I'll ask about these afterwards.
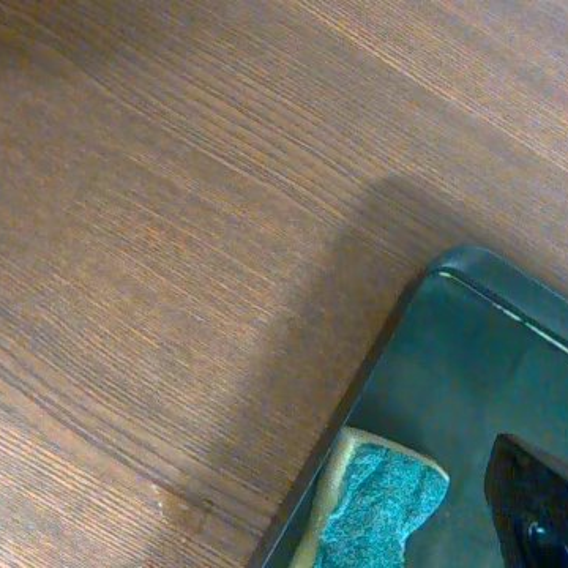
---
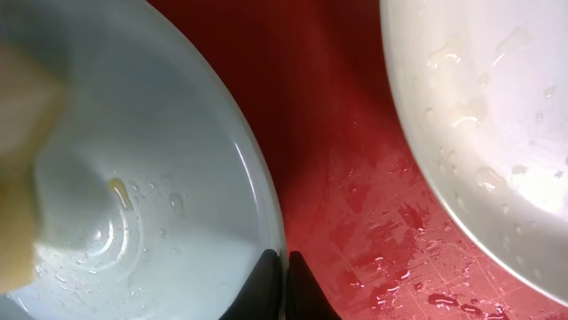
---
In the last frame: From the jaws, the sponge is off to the left as seen in the photo.
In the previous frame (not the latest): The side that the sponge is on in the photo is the right.
